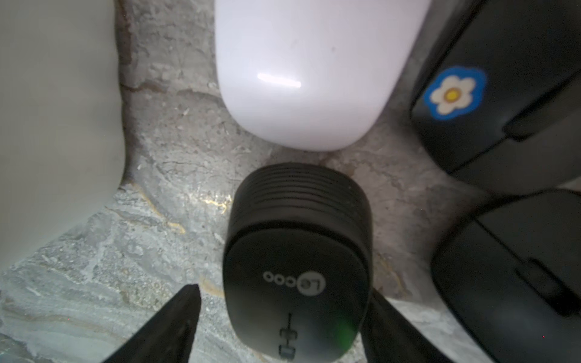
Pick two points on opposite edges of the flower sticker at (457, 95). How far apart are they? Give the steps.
Actual size ≈ 1.3 cm
Edge pixels: (448, 69), (464, 114)
Apparent size = √((464 − 448)² + (114 − 69)²) = 48 px
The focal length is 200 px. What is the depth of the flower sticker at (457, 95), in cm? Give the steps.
Distance = focal length × actual size ÷ apparent size = 200 × 1.3 ÷ 48 = 5.4 cm
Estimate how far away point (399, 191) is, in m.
0.085
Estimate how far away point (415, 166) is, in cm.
8.1
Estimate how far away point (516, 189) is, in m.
0.064
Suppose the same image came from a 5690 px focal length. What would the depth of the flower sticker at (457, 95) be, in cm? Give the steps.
Distance = focal length × actual size ÷ apparent size = 5690 × 1.3 ÷ 48 = 154.1 cm
